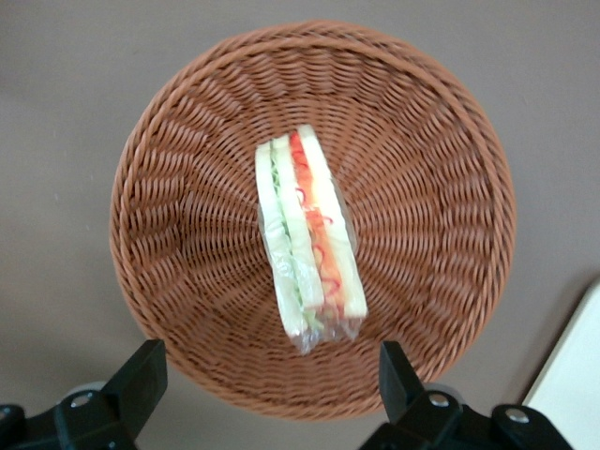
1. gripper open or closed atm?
Open, jaws apart.
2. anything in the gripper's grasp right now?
No, the gripper isn't holding anything.
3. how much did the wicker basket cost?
Can't tell from the photo.
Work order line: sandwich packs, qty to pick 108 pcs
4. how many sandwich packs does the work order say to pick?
The work order says to pick 108 pcs.
5. what is distance between the rough woven wicker basket located at (187, 234) and the sandwich located at (307, 240)
About 14.2 cm, straight-line.
